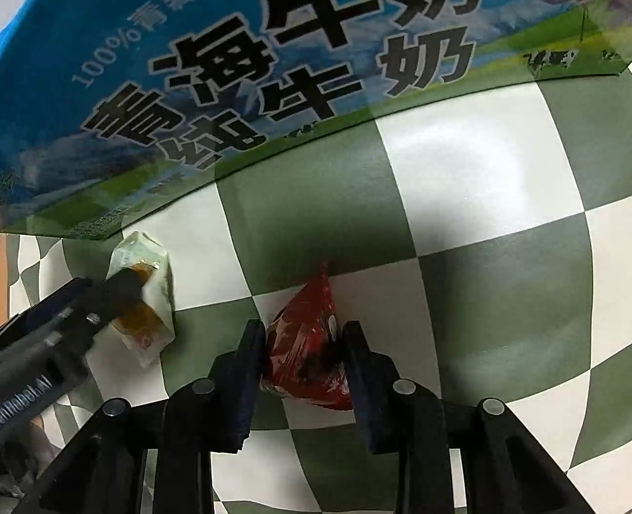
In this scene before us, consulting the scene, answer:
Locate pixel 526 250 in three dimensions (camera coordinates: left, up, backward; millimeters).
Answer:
(-86, 2, -103)

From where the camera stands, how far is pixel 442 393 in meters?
0.118

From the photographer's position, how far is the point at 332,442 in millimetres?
134

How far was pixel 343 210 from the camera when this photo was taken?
124 mm

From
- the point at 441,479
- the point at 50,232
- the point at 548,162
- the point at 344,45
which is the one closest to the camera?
the point at 441,479

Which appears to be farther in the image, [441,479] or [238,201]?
[238,201]

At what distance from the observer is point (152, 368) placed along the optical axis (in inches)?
6.31

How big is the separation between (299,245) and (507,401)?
123mm

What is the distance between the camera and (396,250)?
120 millimetres

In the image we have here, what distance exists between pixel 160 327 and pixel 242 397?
0.306 feet

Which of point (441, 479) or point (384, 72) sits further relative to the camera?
point (384, 72)

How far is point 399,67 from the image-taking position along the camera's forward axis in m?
0.083

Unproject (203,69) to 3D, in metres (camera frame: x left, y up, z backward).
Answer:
(0.029, 0.049, -0.065)

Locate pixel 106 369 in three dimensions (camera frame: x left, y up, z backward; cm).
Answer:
(15.4, -8.5, -17.5)

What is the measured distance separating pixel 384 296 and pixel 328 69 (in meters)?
0.088

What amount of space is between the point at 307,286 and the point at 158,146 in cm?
7.9

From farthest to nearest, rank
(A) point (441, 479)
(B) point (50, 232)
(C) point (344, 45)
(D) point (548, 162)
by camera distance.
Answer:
1. (B) point (50, 232)
2. (D) point (548, 162)
3. (C) point (344, 45)
4. (A) point (441, 479)

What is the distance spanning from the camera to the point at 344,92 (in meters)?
0.094

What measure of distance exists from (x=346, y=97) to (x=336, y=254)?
63mm

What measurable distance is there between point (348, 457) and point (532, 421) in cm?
9.6

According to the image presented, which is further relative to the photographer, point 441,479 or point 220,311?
point 220,311

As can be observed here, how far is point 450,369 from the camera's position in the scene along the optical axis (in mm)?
116

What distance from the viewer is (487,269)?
10.9 cm
